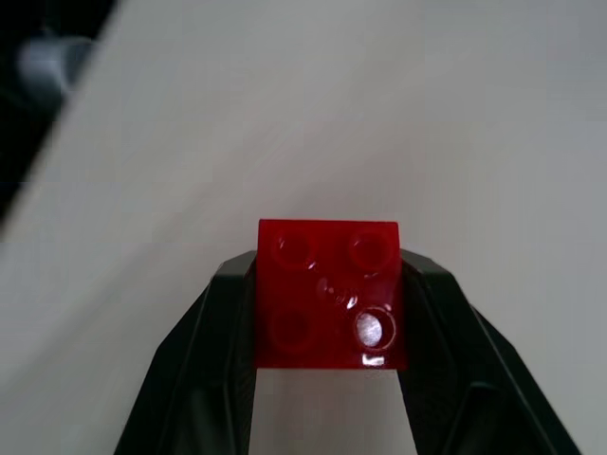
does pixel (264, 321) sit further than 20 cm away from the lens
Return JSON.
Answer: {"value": false}
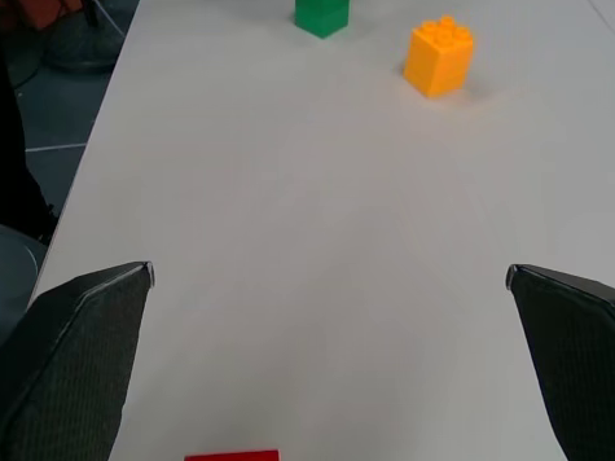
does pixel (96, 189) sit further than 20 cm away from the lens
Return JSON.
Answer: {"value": true}
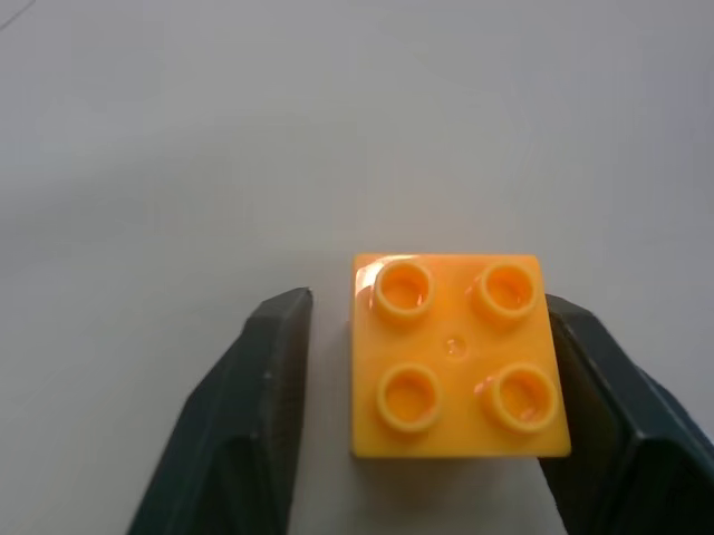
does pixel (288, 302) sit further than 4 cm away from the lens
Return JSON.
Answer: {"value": true}
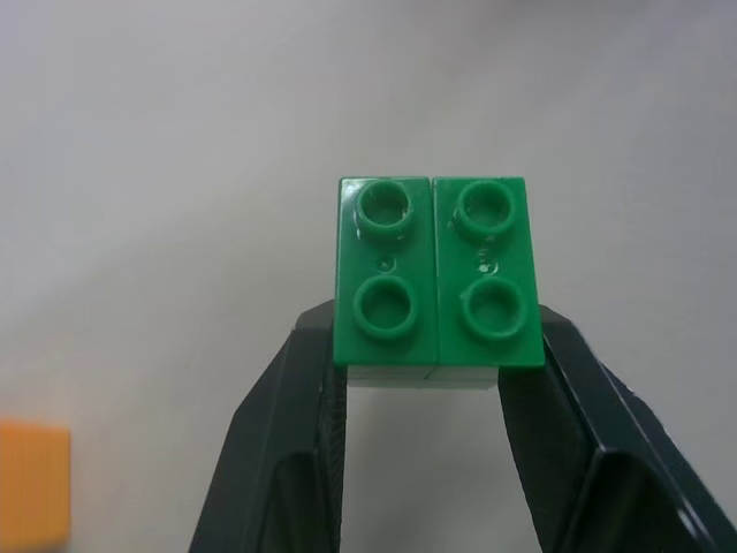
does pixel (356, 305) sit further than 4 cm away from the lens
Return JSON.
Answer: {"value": true}
